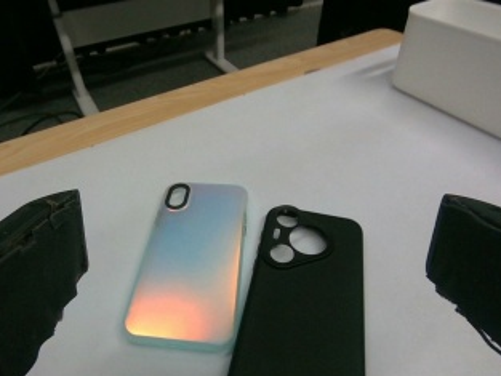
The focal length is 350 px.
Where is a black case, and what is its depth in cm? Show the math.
Position in the image: (304, 306)
Endpoints: (248, 294), (362, 294)
Apparent size = 362 - 248 = 114 px
Physical size: about 7.7 cm
Depth = focal length * physical size / apparent size = 350 * 7.7 / 114 = 23.6 cm
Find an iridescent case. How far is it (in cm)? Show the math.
Position in the image: (194, 264)
Endpoints: (141, 261), (240, 269)
Apparent size = sqrt((240 - 141)^2 + (269 - 261)^2) = 99 px
Physical size: about 7.4 cm
Depth = focal length * physical size / apparent size = 350 * 7.4 / 99 = 26.2 cm
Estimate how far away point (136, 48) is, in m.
2.095
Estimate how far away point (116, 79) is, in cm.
183.1
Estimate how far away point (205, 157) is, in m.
0.358
